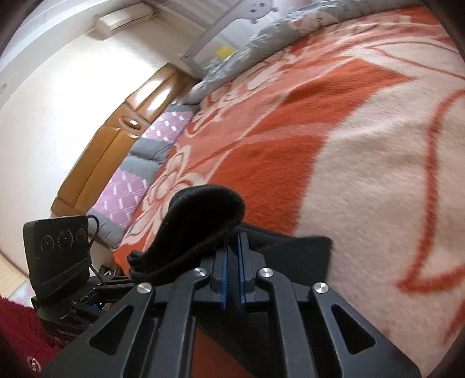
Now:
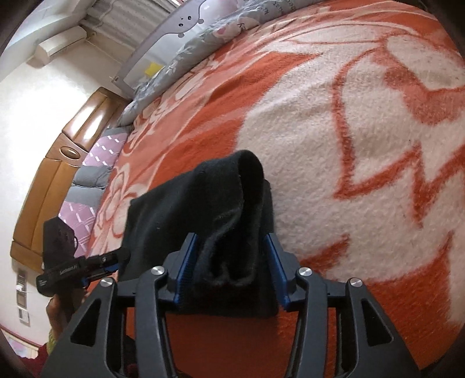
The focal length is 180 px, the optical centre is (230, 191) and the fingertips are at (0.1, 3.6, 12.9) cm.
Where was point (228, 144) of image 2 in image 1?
[303, 167]
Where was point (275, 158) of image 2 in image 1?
[353, 210]
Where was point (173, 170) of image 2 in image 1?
[236, 174]
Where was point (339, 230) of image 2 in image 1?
[383, 323]
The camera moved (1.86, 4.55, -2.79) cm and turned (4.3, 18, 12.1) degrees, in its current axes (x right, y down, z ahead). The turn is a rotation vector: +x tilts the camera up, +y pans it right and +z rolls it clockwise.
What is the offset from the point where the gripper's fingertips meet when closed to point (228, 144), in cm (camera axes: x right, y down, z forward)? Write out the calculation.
Match in image 1: (303, 167)
Lens distortion: small
Corrected for the turn = (303, 167) rotated by (-4.3, -18, -12.1) degrees = (238, 174)
Disparity in y = 174 - 144 = 30 px
Pixels from centre = 174 - 191 = -17 px
Depth = (focal length · move down - pixels from centre · move ahead) / disparity = (180 · 4.55 - (-17) · (-2.79)) / 30 = (819 - 47.43) / 30 = 771.57 / 30 = 25.7 cm
Right of the camera ≈ -0.3 cm
Down from the camera ≈ -7.0 cm
From the fingertips = (right, down, depth) - fingertips = (-0.3, -7.0, 25.7) - (0.1, 3.6, 12.9) = (-0.4, -10.6, 12.8) cm
Between the fingers? no
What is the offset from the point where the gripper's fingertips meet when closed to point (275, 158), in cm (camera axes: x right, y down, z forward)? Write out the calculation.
Match in image 1: (353, 210)
Lens distortion: large, but it mostly cancels out here
Corrected for the turn = (353, 210) rotated by (-4.3, -18, -12.1) degrees = (286, 203)
Disparity in y = 203 - 158 = 45 px
Pixels from centre = 203 - 191 = 12 px
Depth = (focal length · move down - pixels from centre · move ahead) / disparity = (180 · 4.55 - 12 · (-2.79)) / 45 = (819 - (-33.48)) / 45 = 852.48 / 45 = 18.9 cm
Right of the camera ≈ 4.9 cm
Down from the camera ≈ -3.6 cm
From the fingertips = (right, down, depth) - fingertips = (4.9, -3.6, 18.9) - (0.1, 3.6, 12.9) = (4.8, -7.2, 6.0) cm
Between the fingers? no
